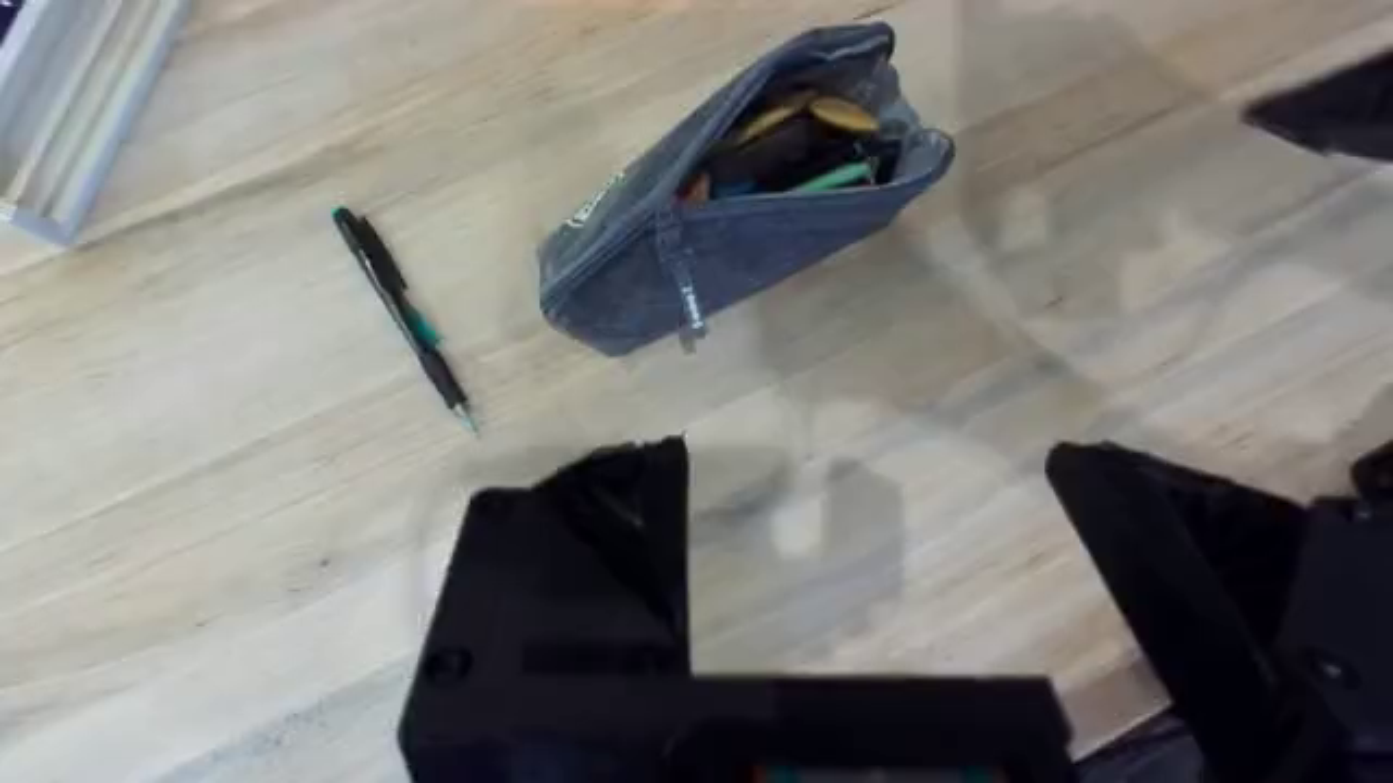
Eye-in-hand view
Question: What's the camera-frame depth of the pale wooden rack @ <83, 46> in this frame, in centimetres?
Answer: Approximately 41.9 centimetres

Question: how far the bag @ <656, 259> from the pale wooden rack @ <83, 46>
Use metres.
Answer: Approximately 0.329 metres

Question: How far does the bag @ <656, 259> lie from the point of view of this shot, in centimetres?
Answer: Approximately 38.5 centimetres

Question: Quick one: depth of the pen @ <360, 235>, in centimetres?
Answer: Approximately 43.5 centimetres

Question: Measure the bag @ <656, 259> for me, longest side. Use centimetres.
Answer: Approximately 23.5 centimetres

